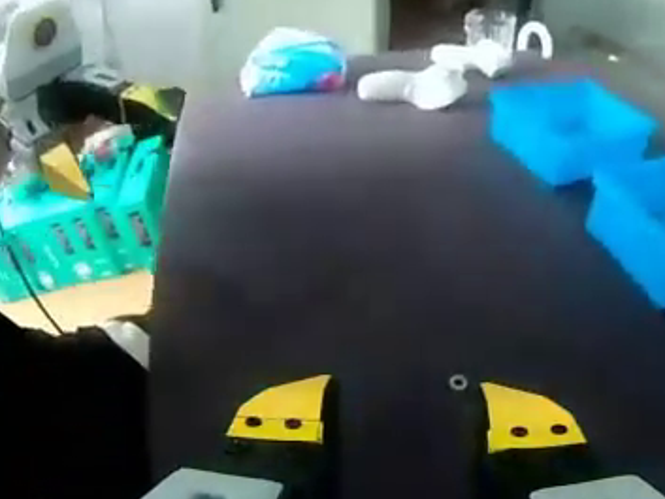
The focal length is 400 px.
Point x=583, y=104 — depth?
1: 21.5 centimetres 2: 39.0 centimetres 3: 11.9 centimetres
2: 39.0 centimetres
Distance of the tissue pack at x=292, y=61 from the lens?
1: 31.2 centimetres 2: 12.7 centimetres 3: 19.9 centimetres 4: 48.8 centimetres
4: 48.8 centimetres
Order the green basket at x=78, y=225 and point x=647, y=430 by distance to the camera: which is closest?
1: the green basket at x=78, y=225 2: point x=647, y=430
2: point x=647, y=430
How far back from the lens is point x=496, y=471?
1: 4.3 centimetres 2: 6.6 centimetres
2: 6.6 centimetres
